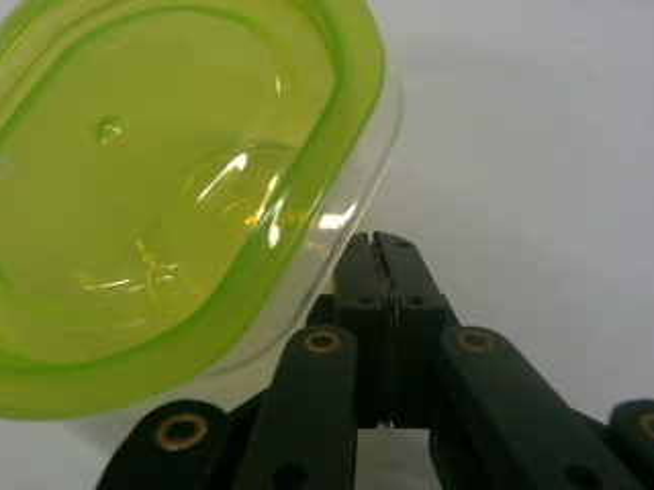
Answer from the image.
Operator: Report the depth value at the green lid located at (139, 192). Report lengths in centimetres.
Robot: 16.2 cm
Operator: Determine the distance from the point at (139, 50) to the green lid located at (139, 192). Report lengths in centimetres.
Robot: 6.4 cm
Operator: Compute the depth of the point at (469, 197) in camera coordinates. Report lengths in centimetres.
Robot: 13.0 cm
